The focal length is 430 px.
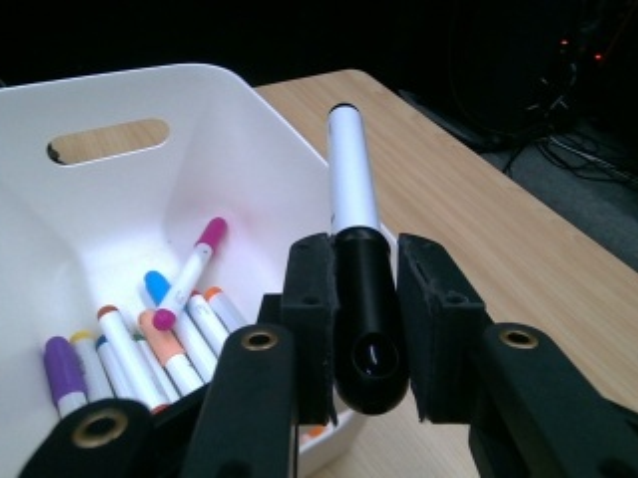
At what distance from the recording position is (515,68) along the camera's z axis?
4.934 ft

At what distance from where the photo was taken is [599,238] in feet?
4.85

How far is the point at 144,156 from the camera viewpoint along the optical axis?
0.33 metres

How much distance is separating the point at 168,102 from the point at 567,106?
6.622ft

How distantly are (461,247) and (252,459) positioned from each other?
1.321 feet

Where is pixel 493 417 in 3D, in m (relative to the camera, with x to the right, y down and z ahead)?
(0.027, 0.028, 0.066)

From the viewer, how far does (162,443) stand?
0.197 ft

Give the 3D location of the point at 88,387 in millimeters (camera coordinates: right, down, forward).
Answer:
(-143, 93, 272)

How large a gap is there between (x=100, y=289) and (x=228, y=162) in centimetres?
14.1

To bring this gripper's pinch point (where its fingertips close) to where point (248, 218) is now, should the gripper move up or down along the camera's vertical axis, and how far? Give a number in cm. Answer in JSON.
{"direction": "up", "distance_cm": 2.4}

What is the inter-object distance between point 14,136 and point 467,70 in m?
1.59

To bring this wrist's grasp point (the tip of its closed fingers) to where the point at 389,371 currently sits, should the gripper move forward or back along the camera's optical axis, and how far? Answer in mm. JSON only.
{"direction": "back", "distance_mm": 29}

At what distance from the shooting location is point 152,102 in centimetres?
31.0

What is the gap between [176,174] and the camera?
1.180ft

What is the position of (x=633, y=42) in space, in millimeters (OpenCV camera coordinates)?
(1214, -759, 1634)

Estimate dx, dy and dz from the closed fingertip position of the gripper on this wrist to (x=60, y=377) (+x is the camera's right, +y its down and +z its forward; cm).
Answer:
(-16.6, 7.7, 14.9)

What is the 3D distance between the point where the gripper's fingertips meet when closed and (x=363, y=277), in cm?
1.6

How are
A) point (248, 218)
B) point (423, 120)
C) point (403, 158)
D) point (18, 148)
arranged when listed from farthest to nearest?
point (423, 120)
point (403, 158)
point (248, 218)
point (18, 148)

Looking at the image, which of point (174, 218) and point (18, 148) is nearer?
point (18, 148)

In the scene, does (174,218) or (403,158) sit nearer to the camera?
(174,218)

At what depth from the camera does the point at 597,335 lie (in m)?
0.37

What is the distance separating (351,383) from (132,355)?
9.45 inches

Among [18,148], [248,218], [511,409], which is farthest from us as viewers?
[248,218]

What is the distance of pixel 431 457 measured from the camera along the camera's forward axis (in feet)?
0.93

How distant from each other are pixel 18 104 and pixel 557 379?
0.32 metres

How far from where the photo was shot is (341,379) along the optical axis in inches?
3.35

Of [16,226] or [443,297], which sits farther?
[16,226]
